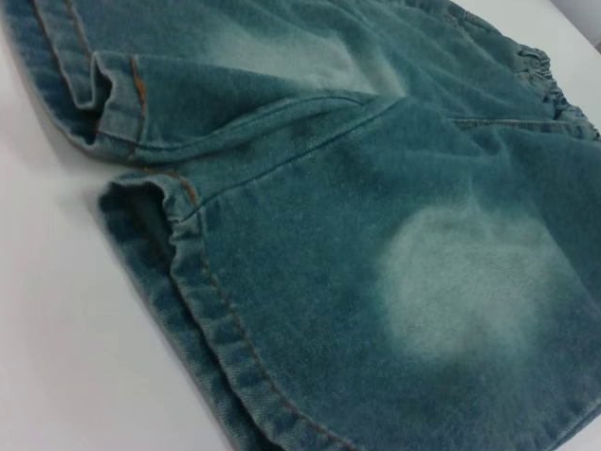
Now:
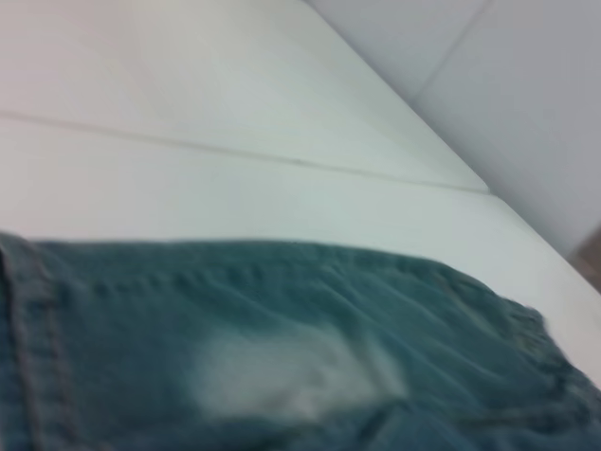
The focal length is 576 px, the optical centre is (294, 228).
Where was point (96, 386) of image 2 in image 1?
[118, 47]
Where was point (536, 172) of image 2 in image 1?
out of view
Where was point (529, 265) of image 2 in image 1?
[541, 26]
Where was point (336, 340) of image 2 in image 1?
[343, 50]
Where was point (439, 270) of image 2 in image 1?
[447, 8]
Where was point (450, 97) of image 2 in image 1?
out of view
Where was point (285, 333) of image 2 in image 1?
[293, 38]
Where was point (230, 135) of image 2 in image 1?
out of view
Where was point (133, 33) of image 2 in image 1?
out of view
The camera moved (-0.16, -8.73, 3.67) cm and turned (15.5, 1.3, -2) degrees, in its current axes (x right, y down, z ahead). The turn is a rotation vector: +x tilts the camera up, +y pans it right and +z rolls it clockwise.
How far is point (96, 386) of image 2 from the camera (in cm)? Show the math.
Same point in image 1: (118, 47)
Lens distortion: small
Without the rotation = (118, 47) rotated by (-15.5, -1.3, 2) degrees = (116, 202)
Disparity in y = 202 - 386 = -184 px
Pixels from centre = 202 - 228 = -26 px
Depth = (focal length · move down - pixels from centre · move ahead) / disparity = (576 · (-8.73) - (-26) · 3.67) / (-184) = (-5028.48 - (-95.42)) / (-184) = -4933.06 / (-184) = 26.8 cm
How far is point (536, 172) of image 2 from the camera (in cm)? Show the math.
Same point in image 1: out of view, so can't triangulate
Depth by eye ≈ 94.9 cm
